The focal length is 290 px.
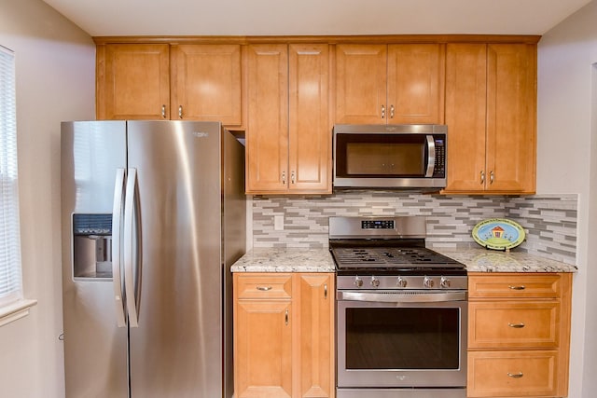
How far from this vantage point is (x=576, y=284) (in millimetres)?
1789

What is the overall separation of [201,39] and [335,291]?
6.24 ft

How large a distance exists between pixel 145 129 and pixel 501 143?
2.31 meters

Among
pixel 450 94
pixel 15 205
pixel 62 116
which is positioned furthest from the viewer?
pixel 450 94

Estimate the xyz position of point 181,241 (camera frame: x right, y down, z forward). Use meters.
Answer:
(-0.64, 0.23, 1.61)

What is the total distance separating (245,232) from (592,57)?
8.07ft

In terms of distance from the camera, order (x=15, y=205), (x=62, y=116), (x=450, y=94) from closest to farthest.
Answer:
(x=15, y=205) → (x=62, y=116) → (x=450, y=94)

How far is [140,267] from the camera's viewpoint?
5.19ft

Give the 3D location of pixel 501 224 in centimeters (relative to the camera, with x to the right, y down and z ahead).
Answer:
(158, 20, 229)

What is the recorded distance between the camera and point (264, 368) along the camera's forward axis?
71.1 inches

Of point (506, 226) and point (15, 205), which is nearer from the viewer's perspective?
point (15, 205)

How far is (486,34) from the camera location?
2.03 meters

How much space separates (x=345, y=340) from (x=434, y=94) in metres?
1.75

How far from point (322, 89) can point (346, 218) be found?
100cm

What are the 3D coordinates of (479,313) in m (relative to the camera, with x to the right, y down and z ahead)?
(1.11, 0.70, 1.80)

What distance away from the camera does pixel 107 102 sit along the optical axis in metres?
2.05

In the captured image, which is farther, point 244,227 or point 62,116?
point 244,227

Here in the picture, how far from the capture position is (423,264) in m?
1.82

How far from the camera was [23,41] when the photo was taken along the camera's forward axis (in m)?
1.54

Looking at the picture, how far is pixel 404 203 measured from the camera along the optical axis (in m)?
2.40

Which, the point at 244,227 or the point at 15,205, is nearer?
the point at 15,205

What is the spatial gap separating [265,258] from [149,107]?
52.2 inches

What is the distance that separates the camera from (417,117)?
2.08 m
